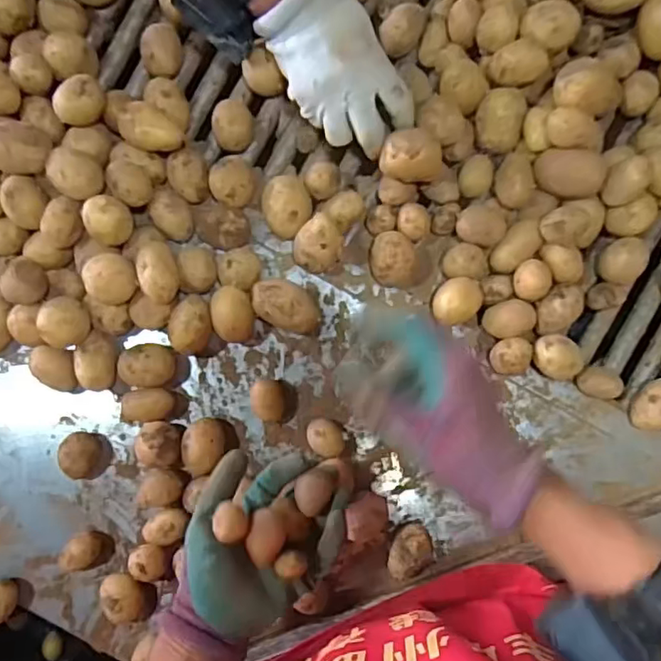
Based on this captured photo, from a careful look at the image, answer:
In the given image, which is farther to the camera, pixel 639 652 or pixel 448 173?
pixel 448 173

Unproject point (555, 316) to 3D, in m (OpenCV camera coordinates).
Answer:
(0.199, -0.009, 0.513)

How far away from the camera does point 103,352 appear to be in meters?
0.514

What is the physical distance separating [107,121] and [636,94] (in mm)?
474

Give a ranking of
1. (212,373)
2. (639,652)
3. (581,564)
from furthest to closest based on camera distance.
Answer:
(212,373), (581,564), (639,652)

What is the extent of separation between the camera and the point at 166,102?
536mm

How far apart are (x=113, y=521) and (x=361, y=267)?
1.102ft

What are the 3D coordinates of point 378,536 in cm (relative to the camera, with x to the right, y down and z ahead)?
(4.5, 19.4, 50.8)

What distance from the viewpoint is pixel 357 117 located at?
0.498 m

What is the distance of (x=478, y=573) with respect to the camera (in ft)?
1.490

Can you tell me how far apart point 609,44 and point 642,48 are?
28 mm

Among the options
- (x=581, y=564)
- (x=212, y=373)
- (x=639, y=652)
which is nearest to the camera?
(x=639, y=652)

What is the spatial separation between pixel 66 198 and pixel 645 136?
19.83 inches

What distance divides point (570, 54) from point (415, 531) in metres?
0.458

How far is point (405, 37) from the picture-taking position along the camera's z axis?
54.9cm

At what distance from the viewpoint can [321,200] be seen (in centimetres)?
54.3

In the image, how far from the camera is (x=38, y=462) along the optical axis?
526mm

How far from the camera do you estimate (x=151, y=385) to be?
0.511 meters

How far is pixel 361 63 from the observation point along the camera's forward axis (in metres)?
0.480

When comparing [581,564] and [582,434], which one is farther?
[582,434]

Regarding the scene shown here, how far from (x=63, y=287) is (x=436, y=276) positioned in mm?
341

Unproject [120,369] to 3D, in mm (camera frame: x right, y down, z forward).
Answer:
(-189, 38, 509)

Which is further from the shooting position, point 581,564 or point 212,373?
point 212,373
